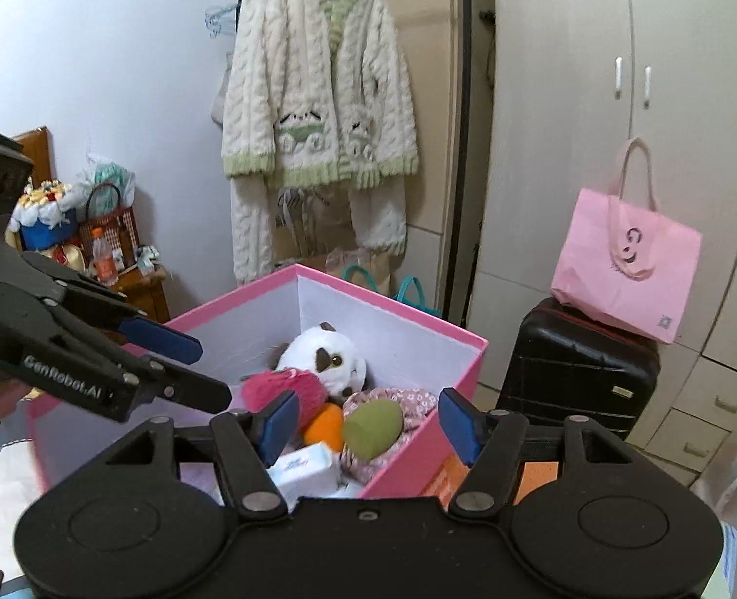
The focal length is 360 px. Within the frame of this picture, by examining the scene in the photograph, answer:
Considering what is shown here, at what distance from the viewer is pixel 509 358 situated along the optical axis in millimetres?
1042

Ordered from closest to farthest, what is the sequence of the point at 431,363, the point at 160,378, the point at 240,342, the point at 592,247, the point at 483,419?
the point at 483,419 → the point at 160,378 → the point at 431,363 → the point at 240,342 → the point at 592,247

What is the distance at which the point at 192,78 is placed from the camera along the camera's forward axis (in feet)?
3.53

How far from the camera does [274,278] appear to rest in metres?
0.34

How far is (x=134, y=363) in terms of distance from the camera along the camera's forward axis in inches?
5.19

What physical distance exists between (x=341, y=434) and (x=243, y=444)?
0.20 meters

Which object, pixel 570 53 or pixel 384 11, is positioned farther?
pixel 384 11

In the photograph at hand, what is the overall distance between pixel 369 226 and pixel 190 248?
771mm

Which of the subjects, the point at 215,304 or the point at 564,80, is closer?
the point at 215,304

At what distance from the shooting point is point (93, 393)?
0.11m

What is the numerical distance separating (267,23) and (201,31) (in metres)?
0.64

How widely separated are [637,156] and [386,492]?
870 mm

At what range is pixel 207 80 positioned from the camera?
1.12 meters

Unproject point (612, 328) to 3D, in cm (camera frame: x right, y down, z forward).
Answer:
(56.2, 6.1, 69.5)

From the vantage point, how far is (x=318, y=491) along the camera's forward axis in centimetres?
22.5

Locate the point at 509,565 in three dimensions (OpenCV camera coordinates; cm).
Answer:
(2.0, 3.7, 3.8)

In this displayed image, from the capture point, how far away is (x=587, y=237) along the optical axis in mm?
688

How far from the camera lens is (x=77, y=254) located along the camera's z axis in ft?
2.89

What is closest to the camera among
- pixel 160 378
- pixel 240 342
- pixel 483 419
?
pixel 483 419

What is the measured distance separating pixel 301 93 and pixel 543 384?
90.4 cm

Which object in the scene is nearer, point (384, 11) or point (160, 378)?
point (160, 378)

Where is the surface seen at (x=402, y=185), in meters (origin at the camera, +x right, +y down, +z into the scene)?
(0.114, -0.378, 1.152)

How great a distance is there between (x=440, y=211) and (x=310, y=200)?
0.54 metres
